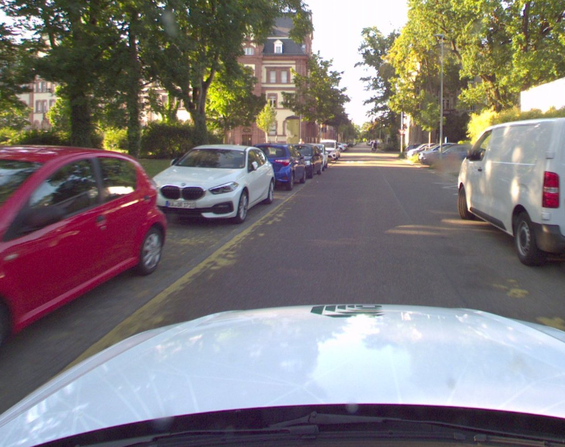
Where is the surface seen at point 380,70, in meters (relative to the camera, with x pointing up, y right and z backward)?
(22.43, 14.79, -61.44)

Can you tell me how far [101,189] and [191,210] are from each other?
3.51 m

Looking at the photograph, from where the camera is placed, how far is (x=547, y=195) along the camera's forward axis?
4.75 metres

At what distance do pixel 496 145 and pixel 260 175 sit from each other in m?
5.09

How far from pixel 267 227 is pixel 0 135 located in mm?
69539

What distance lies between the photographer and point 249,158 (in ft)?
31.0

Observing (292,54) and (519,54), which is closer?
(519,54)

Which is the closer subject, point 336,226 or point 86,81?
point 336,226

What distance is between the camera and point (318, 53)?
33100mm

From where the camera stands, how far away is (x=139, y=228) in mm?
4978

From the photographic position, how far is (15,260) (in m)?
3.37

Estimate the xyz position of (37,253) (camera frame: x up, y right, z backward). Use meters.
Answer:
(-0.18, -1.77, -3.58)

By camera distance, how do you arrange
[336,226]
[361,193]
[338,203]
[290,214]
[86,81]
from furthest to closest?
[86,81] → [361,193] → [338,203] → [290,214] → [336,226]

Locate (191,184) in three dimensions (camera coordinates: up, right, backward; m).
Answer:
(0.70, -1.55, -7.98)

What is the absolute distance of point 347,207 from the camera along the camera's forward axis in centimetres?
1038

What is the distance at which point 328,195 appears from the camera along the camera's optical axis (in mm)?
12938

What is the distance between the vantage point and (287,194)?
13086 mm

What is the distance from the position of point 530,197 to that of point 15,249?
5.16 m

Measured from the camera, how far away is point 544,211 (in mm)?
4784

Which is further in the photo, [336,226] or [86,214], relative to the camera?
[336,226]

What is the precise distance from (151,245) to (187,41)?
10.2 m

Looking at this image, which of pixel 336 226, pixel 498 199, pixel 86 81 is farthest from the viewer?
pixel 86 81

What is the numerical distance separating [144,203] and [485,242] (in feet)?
15.9
